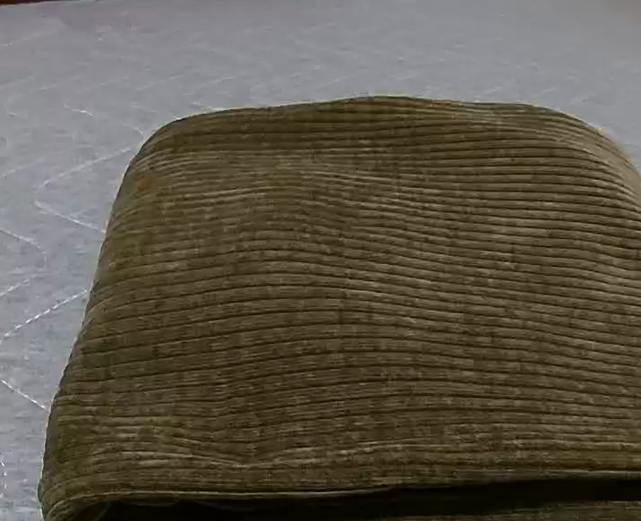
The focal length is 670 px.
Operator: Checking: how far is the spot at (353, 354) from my camera right now (m)? Roughly is fine.
Robot: 0.24
Operator: The spot at (95, 512) — depth (m)? Roughly is fine.
Robot: 0.22
Operator: How far from the camera would you say the spot at (80, 466) is (m)? Roughly is fine.
Robot: 0.21
Operator: Estimate depth: the spot at (633, 242). I need it in m. Roughly is fine.
Robot: 0.32
